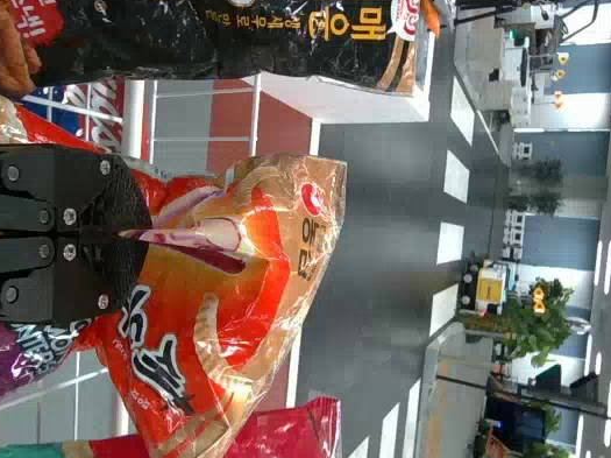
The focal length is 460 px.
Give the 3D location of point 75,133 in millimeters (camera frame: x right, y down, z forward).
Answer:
(-141, -59, 279)

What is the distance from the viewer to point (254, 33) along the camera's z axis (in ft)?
0.65

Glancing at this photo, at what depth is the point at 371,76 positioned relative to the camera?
21.3cm

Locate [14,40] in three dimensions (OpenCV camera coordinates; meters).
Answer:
(-0.125, -0.082, 0.195)

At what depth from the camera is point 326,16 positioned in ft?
0.65

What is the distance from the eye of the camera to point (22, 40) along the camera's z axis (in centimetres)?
19.5

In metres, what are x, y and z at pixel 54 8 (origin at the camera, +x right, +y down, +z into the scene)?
(-0.106, -0.093, 0.191)

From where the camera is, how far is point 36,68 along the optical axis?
0.659 ft

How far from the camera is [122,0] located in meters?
0.19

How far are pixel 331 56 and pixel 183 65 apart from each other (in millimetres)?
69

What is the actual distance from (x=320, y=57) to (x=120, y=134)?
0.16 metres

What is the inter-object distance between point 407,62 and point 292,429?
19.5 centimetres

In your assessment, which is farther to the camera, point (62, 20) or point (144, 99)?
point (144, 99)

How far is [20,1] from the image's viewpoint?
192 millimetres

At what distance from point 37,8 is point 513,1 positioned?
7.364ft

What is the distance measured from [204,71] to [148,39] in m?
0.03

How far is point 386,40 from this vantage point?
8.14 inches

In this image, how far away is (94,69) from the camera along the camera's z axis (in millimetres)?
209
